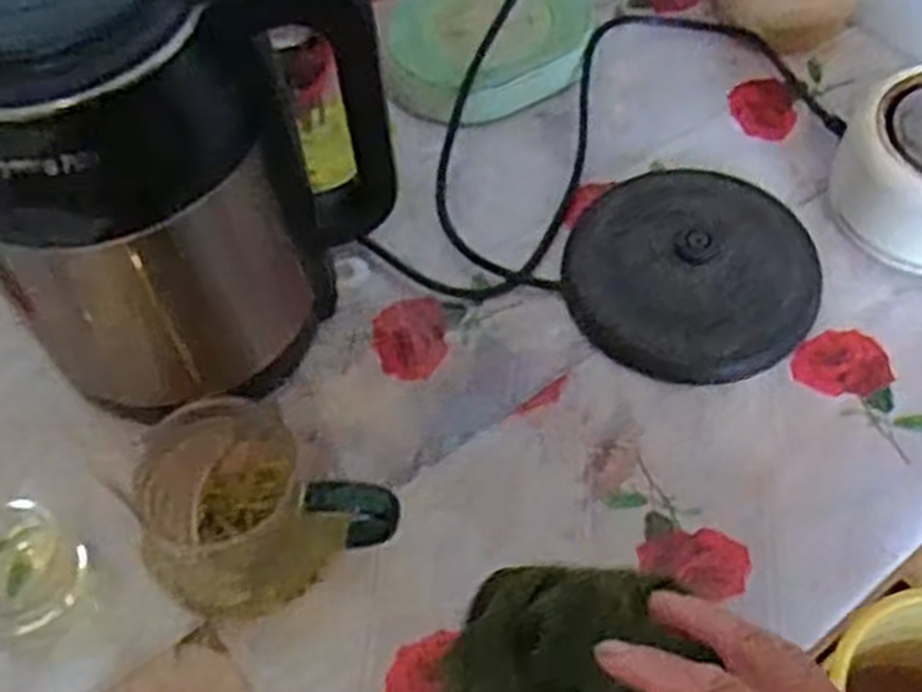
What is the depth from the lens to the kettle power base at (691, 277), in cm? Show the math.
Edges: (560, 277), (822, 277)
Real span parallel to the image plane: about 15.7 cm
Span in the image = 822 - 560 = 262 px
Focal length: about 970 px
Depth = focal length * real span / span in the image = 970 * 15.7 / 262 = 58.1 cm
